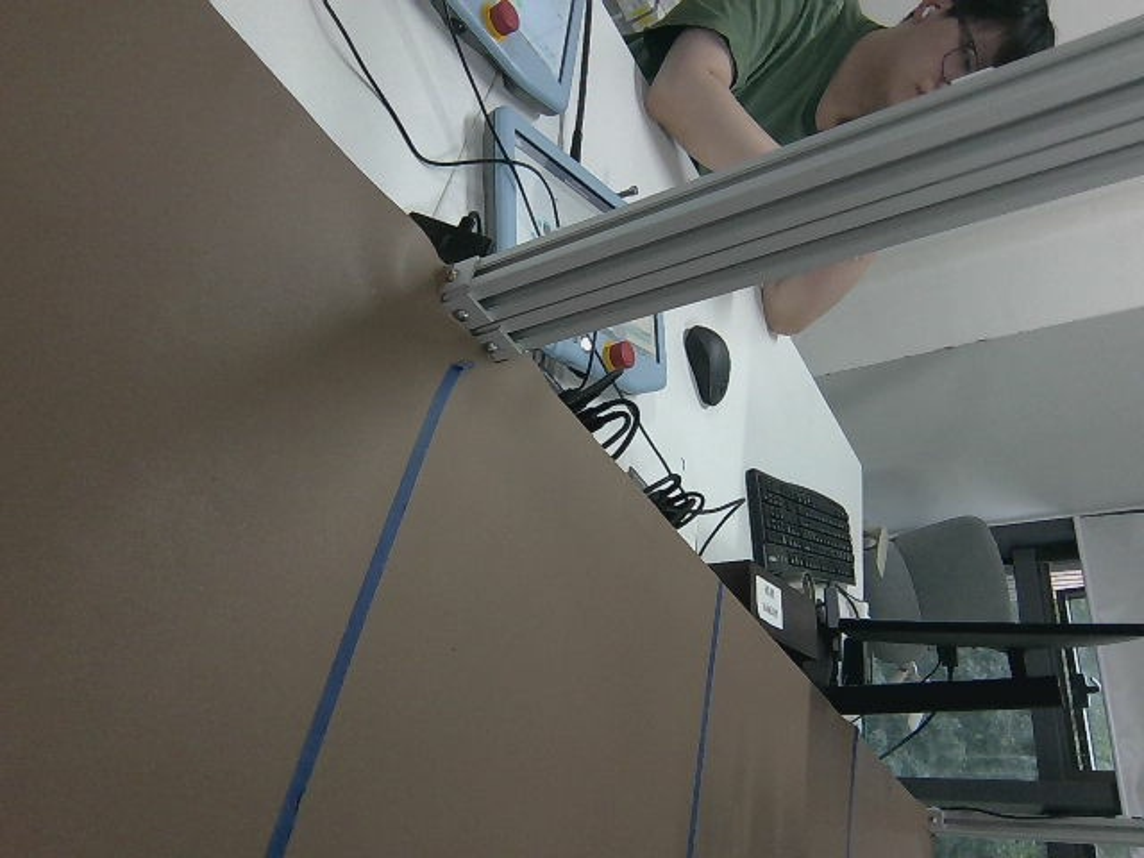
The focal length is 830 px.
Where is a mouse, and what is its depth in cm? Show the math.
Pixel: (708, 356)
Edge pixels: (699, 326), (721, 398)
Span in pixels = √((721 - 699)² + (398 - 326)²) = 75 px
Real span ≈ 10.2 cm
Depth = focal length × real span / span in pixels = 830 × 10.2 / 75 = 112.9 cm
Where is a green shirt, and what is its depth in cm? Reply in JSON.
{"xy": [789, 45], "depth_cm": 124.4}
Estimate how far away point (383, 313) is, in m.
0.481
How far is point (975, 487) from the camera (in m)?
2.668
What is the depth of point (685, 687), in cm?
70.8
